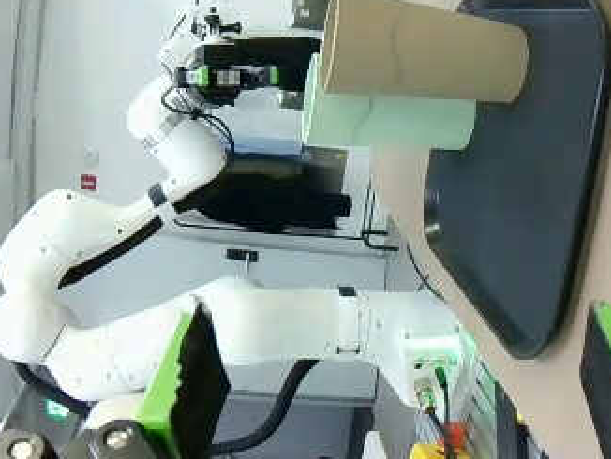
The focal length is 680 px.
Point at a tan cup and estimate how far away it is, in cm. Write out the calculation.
Pixel: (387, 47)
Opposite edges: (422, 96), (428, 6)
Size in pixels = √((428 - 422)² + (96 - 6)²) = 90 px
Real size ≈ 7.0 cm
Depth = focal length × real size / size in pixels = 680 × 7.0 / 90 = 52.9 cm
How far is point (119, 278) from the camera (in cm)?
407.7
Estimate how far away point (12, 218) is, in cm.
377.6
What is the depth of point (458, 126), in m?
0.641
